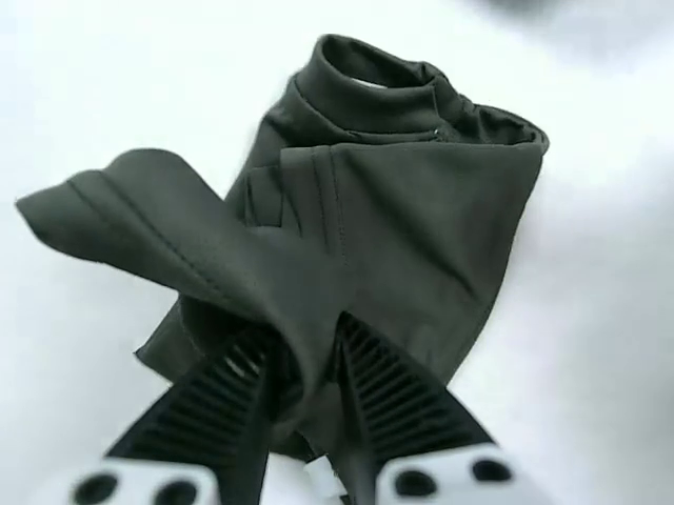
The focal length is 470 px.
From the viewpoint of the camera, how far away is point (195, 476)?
72 millimetres

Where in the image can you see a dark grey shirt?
[411,210]

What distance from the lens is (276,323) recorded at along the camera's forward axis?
0.387 feet

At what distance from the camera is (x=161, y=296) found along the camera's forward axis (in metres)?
0.24

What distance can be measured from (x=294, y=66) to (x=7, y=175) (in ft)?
0.53

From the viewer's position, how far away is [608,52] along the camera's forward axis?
19.7cm

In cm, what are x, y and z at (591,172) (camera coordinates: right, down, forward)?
(10.9, -3.4, 20.4)

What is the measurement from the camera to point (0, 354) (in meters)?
0.26

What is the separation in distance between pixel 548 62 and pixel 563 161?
0.04 m

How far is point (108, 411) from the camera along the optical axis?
0.26 m

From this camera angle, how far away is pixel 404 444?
84 mm

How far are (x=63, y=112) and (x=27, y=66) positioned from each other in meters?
0.03

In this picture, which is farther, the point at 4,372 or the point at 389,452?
the point at 4,372

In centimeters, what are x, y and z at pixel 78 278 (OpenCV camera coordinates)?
(-13.4, 1.4, 24.9)

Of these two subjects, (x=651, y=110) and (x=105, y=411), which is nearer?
(x=651, y=110)

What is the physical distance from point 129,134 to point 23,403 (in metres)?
0.16

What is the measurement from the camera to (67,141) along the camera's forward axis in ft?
0.79
